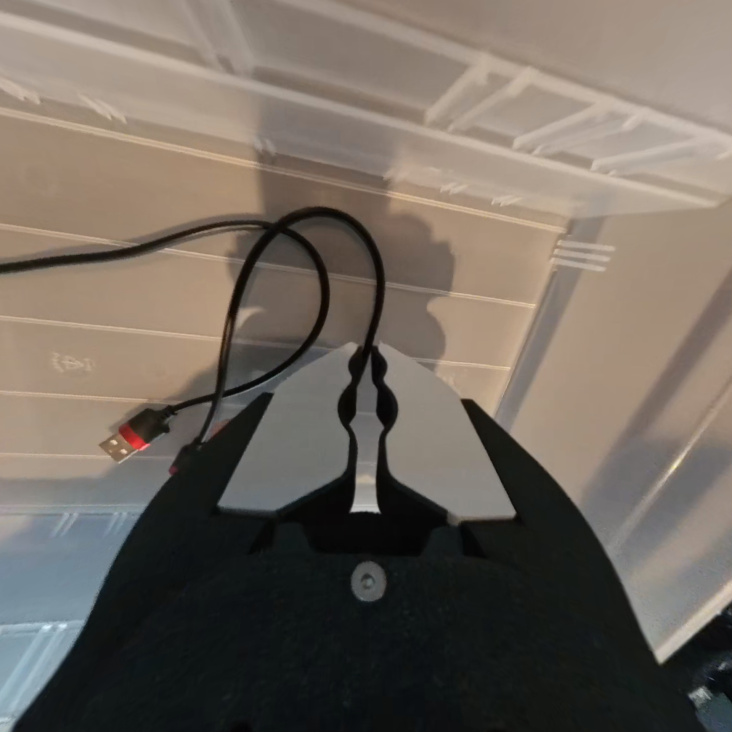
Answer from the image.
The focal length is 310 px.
The straight-line distance between the surface at [37, 242] and the surface at [166, 494] is 11.4 cm.
The straight-line distance between the surface at [114, 79] and the surface at [695, 415] is 18.9 cm.
The straight-line distance between the surface at [579, 394] and the surface at [343, 291] is 11.4 cm.
Seen from the camera, the surface at [37, 242] lies at a depth of 11.1 cm.
The camera is separated from the surface at [579, 394] by 13.7 cm.
Relative to the camera, the surface at [403, 155] sits at a depth of 9.3 cm.
Of the two, the surface at [343, 291] and the surface at [114, 79], the farther is the surface at [343, 291].
Checking the surface at [695, 415] against the surface at [166, 494], the farther from the camera turns out to be the surface at [695, 415].
